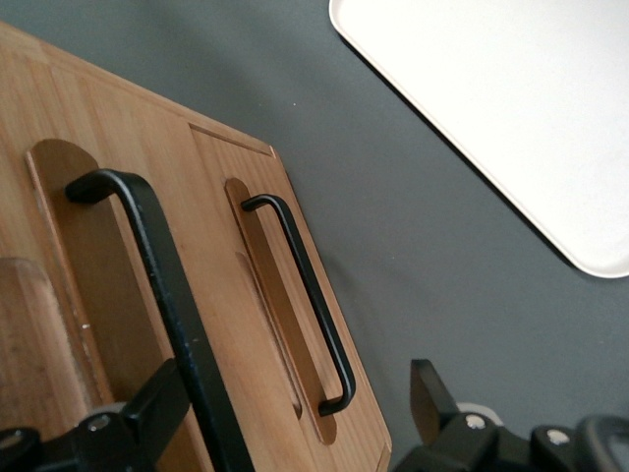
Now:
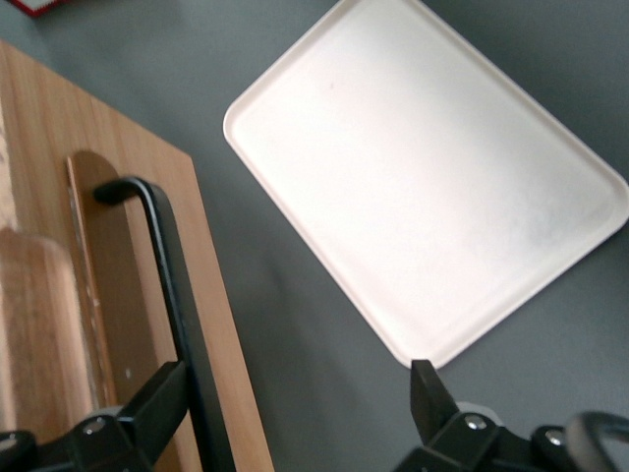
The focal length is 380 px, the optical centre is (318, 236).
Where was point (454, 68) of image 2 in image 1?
out of view
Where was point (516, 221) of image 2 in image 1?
out of view
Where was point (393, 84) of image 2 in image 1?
out of view
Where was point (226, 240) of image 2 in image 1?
[343, 145]
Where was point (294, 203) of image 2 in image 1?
[426, 92]
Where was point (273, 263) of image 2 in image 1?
[404, 166]
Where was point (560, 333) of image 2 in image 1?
out of view
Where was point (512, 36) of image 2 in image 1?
out of view
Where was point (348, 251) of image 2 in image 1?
[500, 144]
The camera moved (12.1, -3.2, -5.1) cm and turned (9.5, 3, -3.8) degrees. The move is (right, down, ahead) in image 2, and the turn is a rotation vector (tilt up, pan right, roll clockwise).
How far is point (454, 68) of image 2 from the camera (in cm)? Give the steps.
In image 1: out of view, so can't triangulate
Depth ≈ 41.2 cm
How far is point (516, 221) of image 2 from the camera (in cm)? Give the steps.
In image 1: out of view, so can't triangulate
Depth ≈ 37.7 cm
